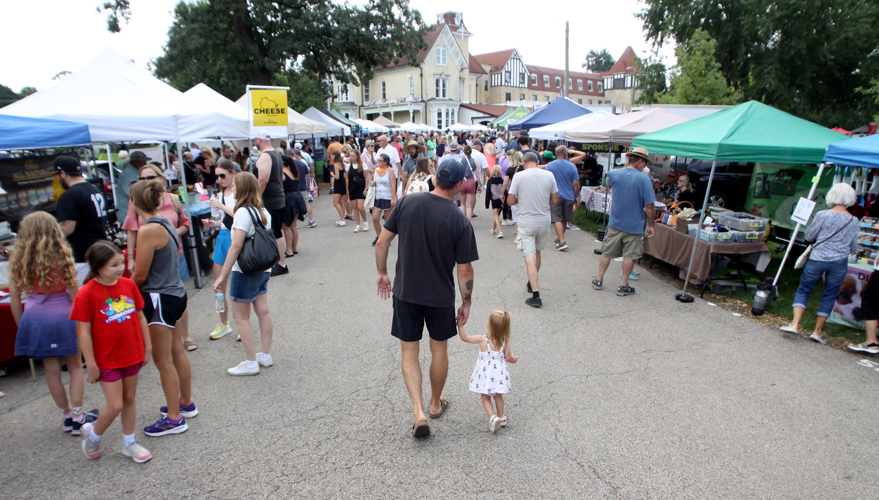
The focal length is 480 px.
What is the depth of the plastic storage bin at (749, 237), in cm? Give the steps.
Edges: (733, 236), (762, 237)
Actual span ≈ 38.2 cm
Span in pixels = √((762 - 733)² + (237 - 236)²) = 29 px
Distance from the camera = focal length × actual span / span in pixels = 480 × 38.2 / 29 = 632.3 cm
